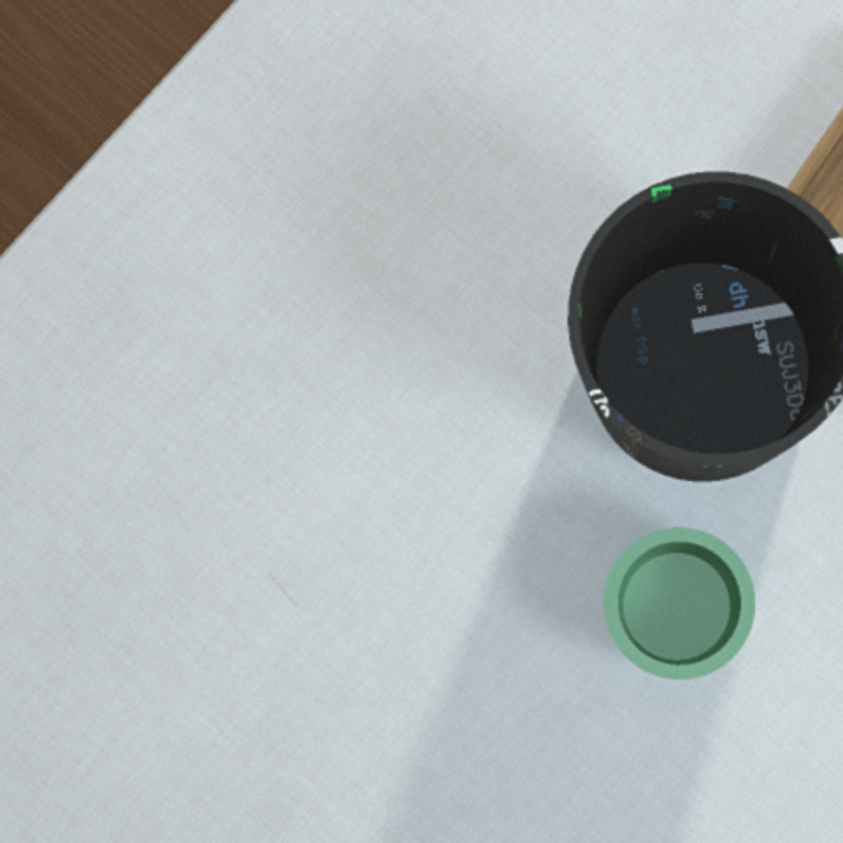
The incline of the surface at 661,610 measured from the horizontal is 0°.
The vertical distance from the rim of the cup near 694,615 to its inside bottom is 3 cm.
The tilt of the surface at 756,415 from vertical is 90°.
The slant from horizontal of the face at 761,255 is 87°.
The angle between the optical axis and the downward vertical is 10°.
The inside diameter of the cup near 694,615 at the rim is 4 cm.
